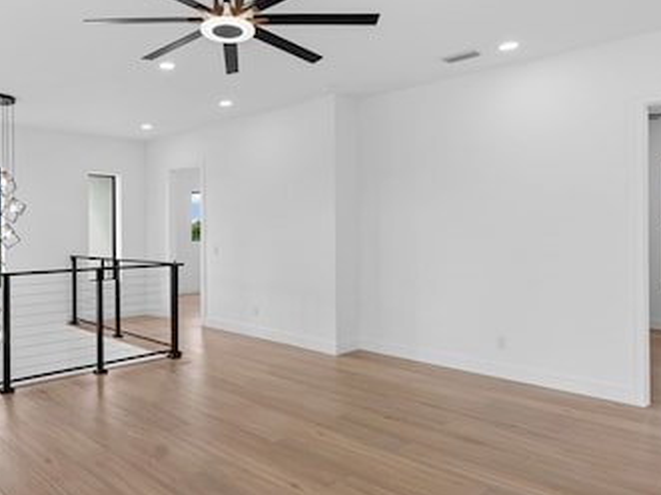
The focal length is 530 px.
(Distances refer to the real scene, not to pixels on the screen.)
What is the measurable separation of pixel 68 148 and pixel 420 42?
535cm

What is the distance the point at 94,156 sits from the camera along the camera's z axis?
7.55m

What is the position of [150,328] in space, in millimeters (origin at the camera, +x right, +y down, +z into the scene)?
(-2551, 1143, 7143)

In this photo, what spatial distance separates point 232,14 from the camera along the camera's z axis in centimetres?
254

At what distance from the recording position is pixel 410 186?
5823 millimetres

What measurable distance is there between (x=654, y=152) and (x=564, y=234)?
12.6ft

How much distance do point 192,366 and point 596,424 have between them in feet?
10.7

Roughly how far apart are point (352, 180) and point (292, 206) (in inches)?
29.2

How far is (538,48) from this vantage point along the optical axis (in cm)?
477

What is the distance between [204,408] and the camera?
156 inches

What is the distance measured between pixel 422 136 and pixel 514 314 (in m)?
1.91

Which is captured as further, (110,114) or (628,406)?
(110,114)

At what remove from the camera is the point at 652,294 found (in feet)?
26.4

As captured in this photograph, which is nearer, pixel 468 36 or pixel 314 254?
pixel 468 36

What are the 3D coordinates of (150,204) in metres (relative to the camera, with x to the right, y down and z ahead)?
(-2.99, -0.71, 8.31)

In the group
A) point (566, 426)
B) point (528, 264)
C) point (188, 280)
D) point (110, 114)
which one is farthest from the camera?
point (188, 280)

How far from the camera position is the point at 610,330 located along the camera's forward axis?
4.82 metres

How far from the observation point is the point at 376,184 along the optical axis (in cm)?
605

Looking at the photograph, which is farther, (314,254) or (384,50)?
(314,254)

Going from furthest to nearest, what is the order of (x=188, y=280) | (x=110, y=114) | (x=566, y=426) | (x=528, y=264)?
1. (x=188, y=280)
2. (x=110, y=114)
3. (x=528, y=264)
4. (x=566, y=426)

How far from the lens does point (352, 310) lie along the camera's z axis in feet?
19.9

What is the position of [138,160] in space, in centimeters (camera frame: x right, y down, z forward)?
(-317, -143, 820)

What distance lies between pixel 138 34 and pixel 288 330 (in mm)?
3778
